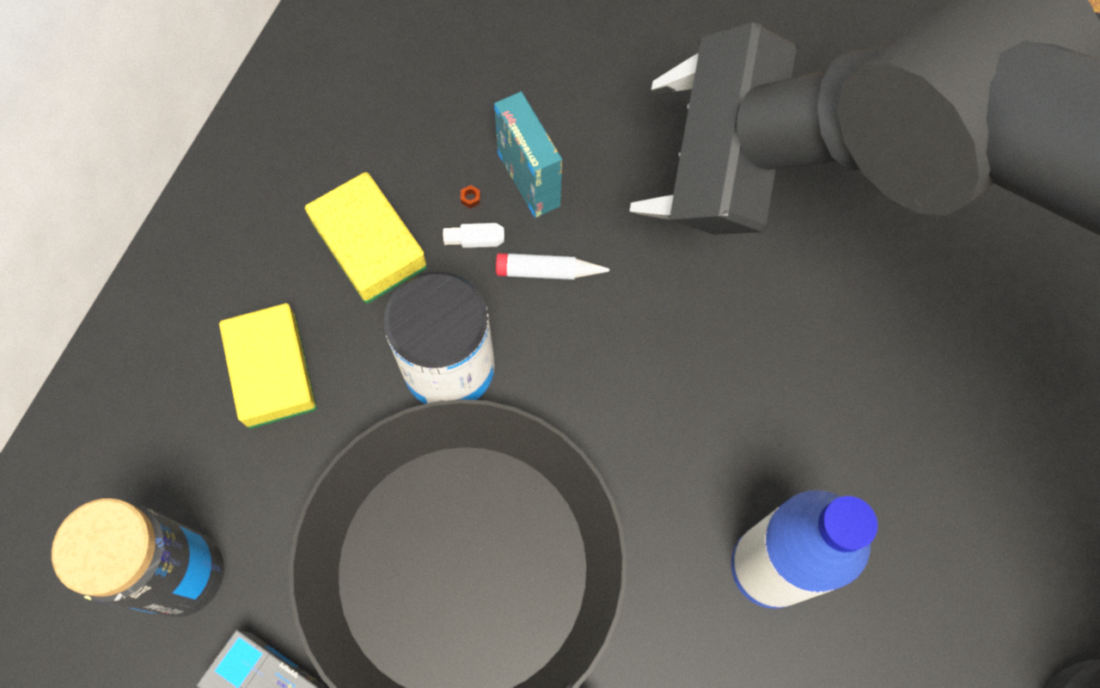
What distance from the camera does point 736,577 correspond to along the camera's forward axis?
2.307 feet

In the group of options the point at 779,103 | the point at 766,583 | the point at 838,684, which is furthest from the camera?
the point at 838,684

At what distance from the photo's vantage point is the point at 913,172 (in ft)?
1.604

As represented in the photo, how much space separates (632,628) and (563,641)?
52 millimetres

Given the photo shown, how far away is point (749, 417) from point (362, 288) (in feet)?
1.080

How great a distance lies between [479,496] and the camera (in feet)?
2.387

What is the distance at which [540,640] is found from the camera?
691mm

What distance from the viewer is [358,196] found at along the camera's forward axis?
2.586ft

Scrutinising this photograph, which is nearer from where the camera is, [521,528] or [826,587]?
[826,587]

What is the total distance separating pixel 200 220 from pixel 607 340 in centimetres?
36.6

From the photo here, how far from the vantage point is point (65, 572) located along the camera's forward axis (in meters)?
0.564

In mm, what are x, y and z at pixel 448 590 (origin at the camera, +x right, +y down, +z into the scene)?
(-76, 184, 703)

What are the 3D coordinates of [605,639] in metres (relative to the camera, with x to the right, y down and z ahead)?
(0.038, 0.205, 0.653)

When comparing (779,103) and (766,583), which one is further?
(766,583)

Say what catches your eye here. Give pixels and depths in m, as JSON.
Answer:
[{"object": "pan", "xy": [458, 555], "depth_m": 0.712}, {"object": "can", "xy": [441, 337], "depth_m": 0.660}]

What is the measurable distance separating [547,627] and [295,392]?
26.3cm

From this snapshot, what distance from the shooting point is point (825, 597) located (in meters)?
0.708

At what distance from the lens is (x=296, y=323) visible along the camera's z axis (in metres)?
0.769
